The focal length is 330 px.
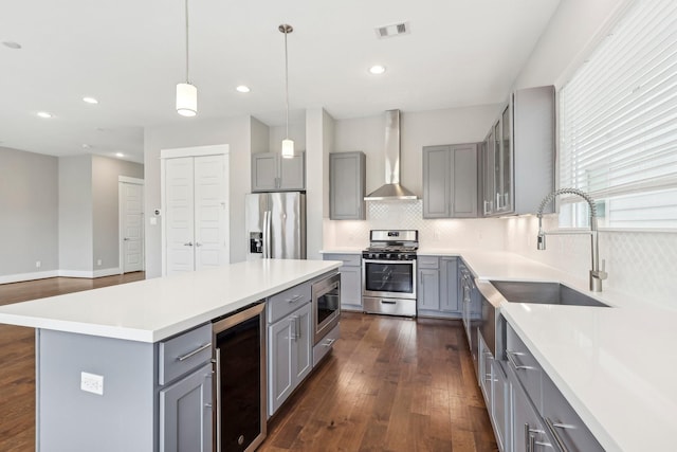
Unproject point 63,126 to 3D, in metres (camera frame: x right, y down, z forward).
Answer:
(-4.60, -1.67, 5.56)

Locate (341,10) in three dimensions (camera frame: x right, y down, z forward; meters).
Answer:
(0.02, -1.69, 2.60)

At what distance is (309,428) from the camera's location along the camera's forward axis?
205cm

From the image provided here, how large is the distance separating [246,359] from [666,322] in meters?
1.77

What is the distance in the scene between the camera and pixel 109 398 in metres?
1.23

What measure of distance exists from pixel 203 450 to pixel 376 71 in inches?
141

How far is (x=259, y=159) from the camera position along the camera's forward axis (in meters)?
5.01

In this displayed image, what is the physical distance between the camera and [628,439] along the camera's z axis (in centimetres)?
54

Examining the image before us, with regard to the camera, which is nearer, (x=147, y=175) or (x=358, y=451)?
(x=358, y=451)

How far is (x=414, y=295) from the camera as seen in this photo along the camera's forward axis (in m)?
4.40

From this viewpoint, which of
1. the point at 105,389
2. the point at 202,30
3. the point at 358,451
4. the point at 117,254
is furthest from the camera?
the point at 117,254

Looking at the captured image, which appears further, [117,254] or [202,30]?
[117,254]

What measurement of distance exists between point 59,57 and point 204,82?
1341 mm

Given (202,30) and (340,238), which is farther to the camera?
(340,238)

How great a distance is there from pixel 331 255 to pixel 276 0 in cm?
310

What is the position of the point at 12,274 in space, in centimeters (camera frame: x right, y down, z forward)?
(-687, 102, 698)

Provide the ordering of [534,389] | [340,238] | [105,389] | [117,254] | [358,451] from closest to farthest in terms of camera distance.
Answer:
1. [534,389]
2. [105,389]
3. [358,451]
4. [340,238]
5. [117,254]

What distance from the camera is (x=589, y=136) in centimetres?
209

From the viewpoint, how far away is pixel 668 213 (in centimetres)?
139

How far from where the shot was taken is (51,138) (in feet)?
20.6

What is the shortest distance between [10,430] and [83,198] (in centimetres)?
710

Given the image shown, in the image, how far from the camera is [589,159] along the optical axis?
2096 millimetres

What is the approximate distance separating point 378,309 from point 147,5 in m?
3.99
